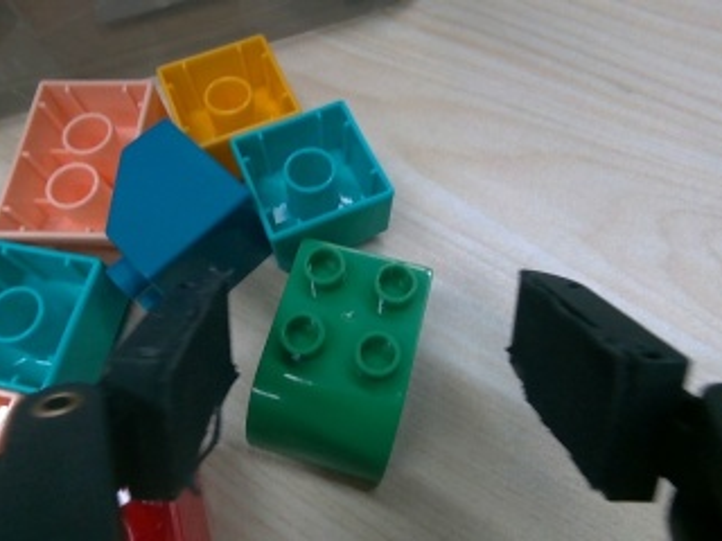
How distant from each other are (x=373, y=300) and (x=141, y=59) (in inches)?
4.29

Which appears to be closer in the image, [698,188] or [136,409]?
[136,409]

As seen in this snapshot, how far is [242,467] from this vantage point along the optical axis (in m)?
0.114

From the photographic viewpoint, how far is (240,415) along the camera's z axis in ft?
0.389

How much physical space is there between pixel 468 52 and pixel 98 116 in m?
0.119

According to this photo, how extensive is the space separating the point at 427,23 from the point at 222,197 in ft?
0.365

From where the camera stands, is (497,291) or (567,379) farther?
(497,291)

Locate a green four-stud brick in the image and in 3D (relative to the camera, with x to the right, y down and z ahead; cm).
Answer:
[339,364], at (-0.5, 2.0, 10.3)

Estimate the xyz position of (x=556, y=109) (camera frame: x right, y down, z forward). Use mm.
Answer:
(62, -51, 159)

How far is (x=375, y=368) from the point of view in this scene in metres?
0.103

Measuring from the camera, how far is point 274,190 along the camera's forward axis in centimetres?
13.0

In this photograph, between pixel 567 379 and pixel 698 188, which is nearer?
pixel 567 379

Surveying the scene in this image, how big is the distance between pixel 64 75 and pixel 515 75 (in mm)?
142

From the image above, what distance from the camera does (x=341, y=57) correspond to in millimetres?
166

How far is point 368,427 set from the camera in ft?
0.327

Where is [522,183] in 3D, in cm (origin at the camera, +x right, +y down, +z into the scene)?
(4.7, -2.6, 14.8)

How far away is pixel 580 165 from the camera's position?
0.151m

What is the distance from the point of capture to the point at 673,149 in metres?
0.154
